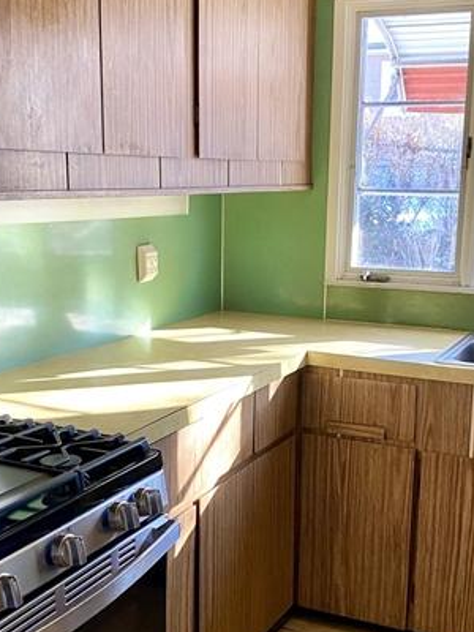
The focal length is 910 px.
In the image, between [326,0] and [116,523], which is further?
[326,0]

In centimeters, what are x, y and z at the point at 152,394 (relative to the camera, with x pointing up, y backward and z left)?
(-19, -219, 20)

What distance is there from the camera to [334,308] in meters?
3.29

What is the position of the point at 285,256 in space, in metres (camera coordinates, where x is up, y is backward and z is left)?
(0.21, -3.34, -0.18)

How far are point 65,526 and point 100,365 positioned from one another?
3.30 ft

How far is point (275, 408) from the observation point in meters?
2.58

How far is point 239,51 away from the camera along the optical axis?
8.73 feet

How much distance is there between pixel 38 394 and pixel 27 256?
0.43 m

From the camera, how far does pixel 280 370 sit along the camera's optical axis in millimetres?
2548

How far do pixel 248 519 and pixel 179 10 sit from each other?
135 cm

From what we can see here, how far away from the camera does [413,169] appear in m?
3.14

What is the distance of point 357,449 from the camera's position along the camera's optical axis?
106 inches

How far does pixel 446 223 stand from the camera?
10.1 ft

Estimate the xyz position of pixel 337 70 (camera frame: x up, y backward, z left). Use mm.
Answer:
(843, -3182, -346)

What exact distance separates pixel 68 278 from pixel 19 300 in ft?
0.71

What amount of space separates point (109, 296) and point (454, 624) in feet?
4.67

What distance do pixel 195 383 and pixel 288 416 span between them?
1.58ft

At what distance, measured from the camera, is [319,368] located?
2.71 meters

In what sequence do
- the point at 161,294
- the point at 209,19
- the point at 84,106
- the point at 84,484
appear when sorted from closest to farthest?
the point at 84,484 → the point at 84,106 → the point at 209,19 → the point at 161,294

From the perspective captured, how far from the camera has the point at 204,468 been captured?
7.22ft

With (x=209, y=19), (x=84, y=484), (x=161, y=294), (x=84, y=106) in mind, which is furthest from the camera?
(x=161, y=294)

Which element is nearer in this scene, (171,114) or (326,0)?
(171,114)

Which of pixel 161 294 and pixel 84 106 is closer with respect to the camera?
pixel 84 106
